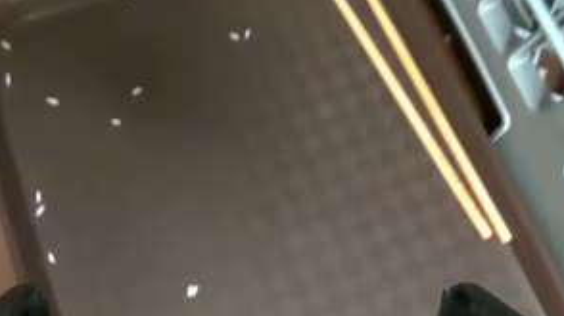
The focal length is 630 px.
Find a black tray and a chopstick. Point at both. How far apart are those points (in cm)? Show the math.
Black tray: at (258, 192), depth ≈ 38.9 cm
Chopstick: at (424, 135), depth ≈ 40.9 cm
Difference across the image ≈ 11.5 cm
Depth difference = 40.9 - 38.9 = 2.0 cm
Distance = √(difference across the image² + depth difference²) = √(11.5² + 2.0²) = 11.7 cm
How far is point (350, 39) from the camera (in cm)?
43.0
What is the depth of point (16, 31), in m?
0.41
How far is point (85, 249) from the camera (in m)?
0.37
